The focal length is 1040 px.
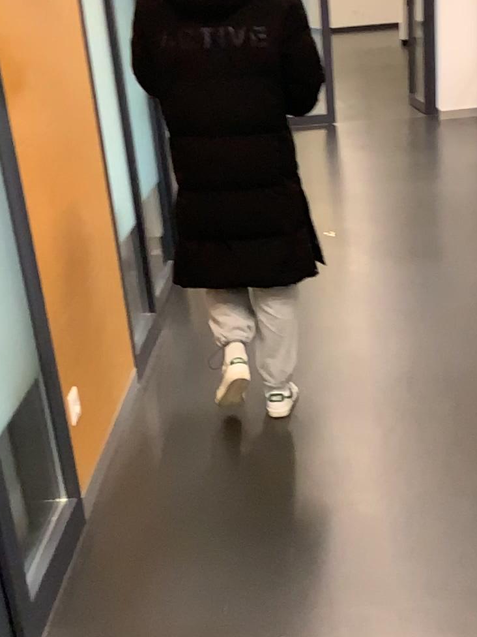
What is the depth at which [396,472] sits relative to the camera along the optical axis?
3.16m

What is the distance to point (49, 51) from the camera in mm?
2984

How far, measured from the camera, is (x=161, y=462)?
3.39 metres

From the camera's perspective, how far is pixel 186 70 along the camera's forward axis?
326cm

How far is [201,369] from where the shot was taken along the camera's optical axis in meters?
4.15

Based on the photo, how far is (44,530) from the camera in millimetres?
2846

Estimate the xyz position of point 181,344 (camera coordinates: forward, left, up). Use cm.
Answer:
(446, 24, -11)

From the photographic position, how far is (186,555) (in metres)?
2.83

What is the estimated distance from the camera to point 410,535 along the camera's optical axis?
279 centimetres

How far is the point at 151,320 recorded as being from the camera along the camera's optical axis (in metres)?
4.75
